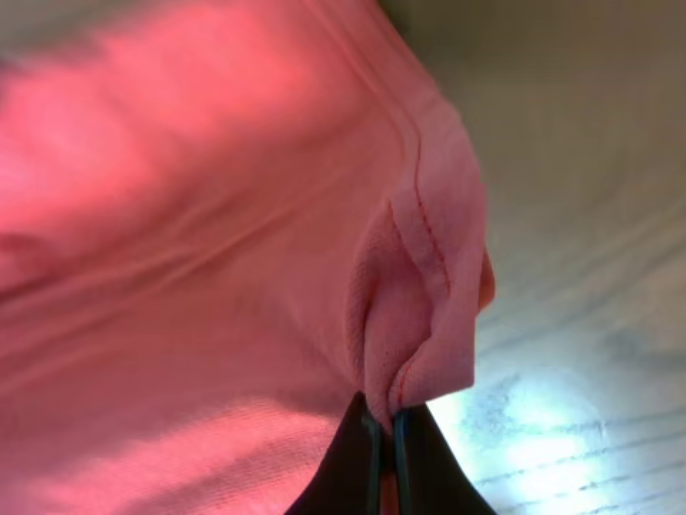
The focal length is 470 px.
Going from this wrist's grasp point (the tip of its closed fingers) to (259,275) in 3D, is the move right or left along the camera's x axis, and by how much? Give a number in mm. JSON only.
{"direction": "left", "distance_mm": 49}

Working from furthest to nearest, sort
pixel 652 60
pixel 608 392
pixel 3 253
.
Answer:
pixel 3 253
pixel 608 392
pixel 652 60

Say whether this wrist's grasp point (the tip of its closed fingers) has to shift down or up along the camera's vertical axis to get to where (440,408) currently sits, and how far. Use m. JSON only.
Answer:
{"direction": "down", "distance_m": 0.047}

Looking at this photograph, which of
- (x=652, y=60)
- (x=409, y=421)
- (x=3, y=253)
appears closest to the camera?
(x=409, y=421)

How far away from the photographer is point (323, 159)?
221 millimetres

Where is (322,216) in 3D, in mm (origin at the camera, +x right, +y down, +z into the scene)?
(-9, -19, 223)

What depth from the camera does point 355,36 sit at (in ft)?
0.68

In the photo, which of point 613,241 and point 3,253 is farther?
point 3,253

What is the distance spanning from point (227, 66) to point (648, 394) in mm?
261

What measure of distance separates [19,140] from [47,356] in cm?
11.0

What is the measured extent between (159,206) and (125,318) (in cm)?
6.1

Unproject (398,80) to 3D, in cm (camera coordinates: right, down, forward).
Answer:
(2.5, -8.0, 20.9)

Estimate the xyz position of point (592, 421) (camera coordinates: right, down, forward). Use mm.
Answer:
(130, 85, 230)

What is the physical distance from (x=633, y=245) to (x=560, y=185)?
0.149 ft

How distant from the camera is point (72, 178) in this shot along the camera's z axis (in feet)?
0.78

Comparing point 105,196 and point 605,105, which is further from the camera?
point 105,196

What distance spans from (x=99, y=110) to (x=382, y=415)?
0.22 m

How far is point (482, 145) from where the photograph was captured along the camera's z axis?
0.21 meters

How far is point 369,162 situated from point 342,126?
2.2 centimetres

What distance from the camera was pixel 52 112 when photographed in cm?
23.5

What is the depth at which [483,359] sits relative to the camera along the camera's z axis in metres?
0.23

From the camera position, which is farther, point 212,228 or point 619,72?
point 212,228

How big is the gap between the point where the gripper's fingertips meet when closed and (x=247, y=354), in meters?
0.15

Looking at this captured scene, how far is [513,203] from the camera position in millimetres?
215

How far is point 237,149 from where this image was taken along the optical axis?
0.23 m

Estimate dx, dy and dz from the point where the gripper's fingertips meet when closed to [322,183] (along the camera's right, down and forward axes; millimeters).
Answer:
(-18, -69, 128)

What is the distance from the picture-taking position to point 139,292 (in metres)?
0.25
